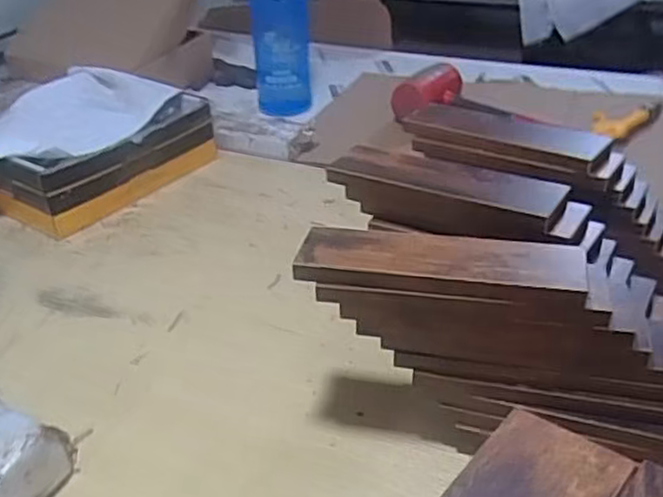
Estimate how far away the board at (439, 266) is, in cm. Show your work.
Edges: (296, 253), (587, 277)
Actual span: about 22.5 cm
Span in the image = sqrt((587 - 296)^2 + (277 - 253)^2) = 292 px
Focal length: about 680 px
Distance = focal length * actual span / span in the image = 680 * 22.5 / 292 = 52.4 cm
